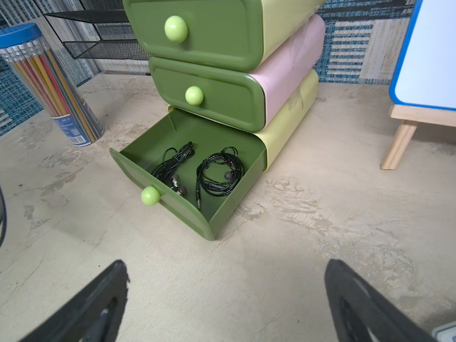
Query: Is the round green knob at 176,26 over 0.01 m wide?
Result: yes
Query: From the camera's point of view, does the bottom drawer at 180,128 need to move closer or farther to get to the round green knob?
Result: closer
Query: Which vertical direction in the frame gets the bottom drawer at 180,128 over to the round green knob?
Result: up
